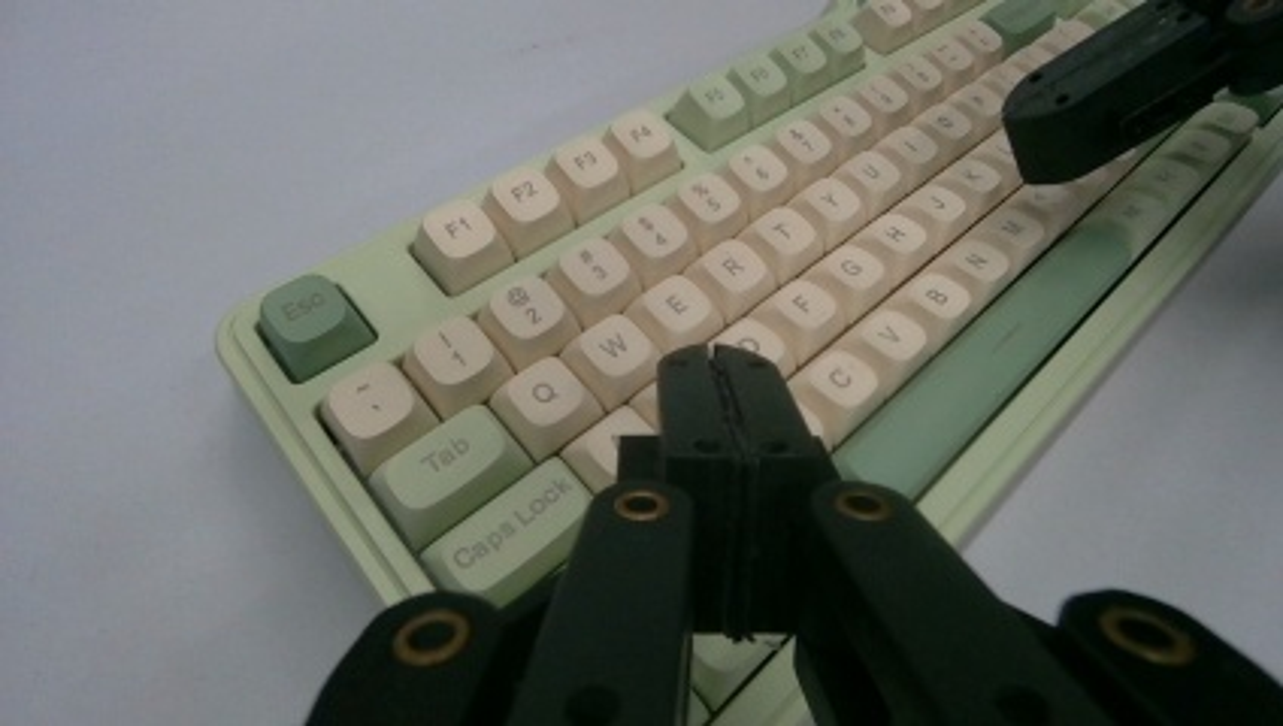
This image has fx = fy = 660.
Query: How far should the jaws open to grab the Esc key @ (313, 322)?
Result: 2 centimeters
